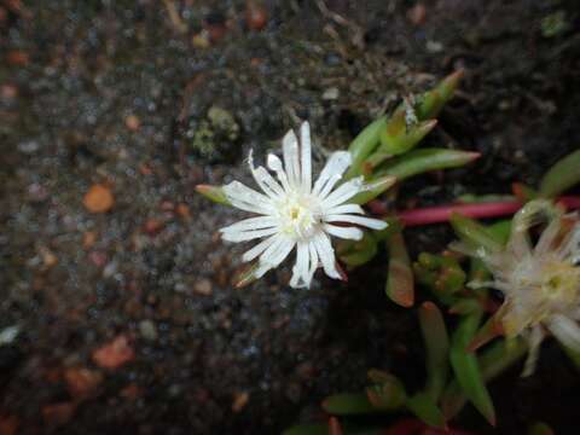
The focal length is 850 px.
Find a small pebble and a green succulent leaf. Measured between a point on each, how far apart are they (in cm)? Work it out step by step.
Small pebble: at (114, 353), depth: about 12.4 cm
Green succulent leaf: at (470, 367), depth: about 11.1 cm
Difference across the image: about 4.9 cm
Depth difference = 12.4 - 11.1 = 1.3 cm
Total distance = sqrt(difference across the image^2 + depth difference^2) = sqrt(4.9^2 + 1.3^2) = 5.1 cm
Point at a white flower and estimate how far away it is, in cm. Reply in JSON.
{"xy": [297, 210], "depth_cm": 9.9}
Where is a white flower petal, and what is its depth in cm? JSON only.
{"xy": [306, 156], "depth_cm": 10.0}
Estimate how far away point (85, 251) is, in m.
0.126
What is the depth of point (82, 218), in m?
0.127
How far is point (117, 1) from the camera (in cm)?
13.4
